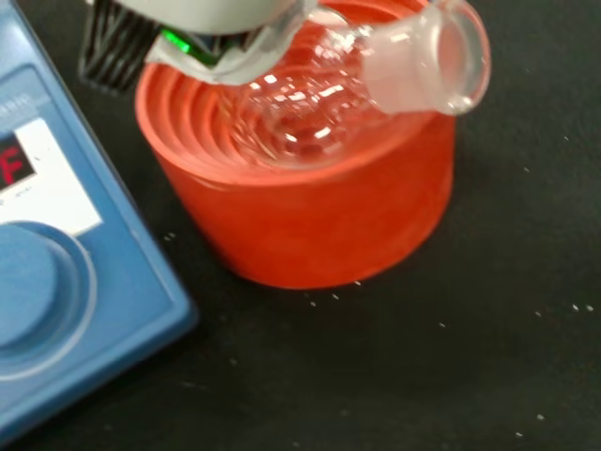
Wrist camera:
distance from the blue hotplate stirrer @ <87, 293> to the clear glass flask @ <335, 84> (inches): 3.4
